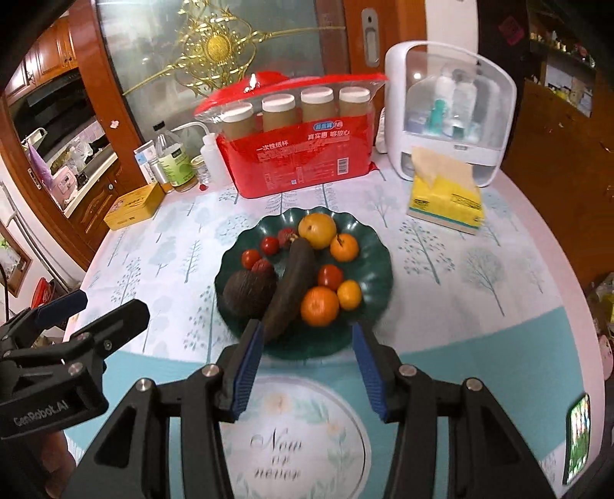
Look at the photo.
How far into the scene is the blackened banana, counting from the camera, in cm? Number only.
26.0
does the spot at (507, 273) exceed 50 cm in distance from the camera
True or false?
false
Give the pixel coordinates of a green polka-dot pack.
can't see any green polka-dot pack
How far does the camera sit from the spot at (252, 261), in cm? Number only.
32.6
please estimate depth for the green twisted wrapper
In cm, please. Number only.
no green twisted wrapper in this image
